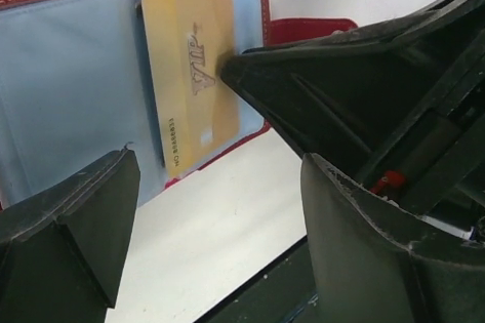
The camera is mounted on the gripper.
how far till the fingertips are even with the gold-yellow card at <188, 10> Approximately 72 mm
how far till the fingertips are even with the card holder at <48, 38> Approximately 33 mm
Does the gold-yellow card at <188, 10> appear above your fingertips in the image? Yes
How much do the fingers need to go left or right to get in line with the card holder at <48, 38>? 59 mm to the left
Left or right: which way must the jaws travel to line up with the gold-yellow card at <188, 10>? Left
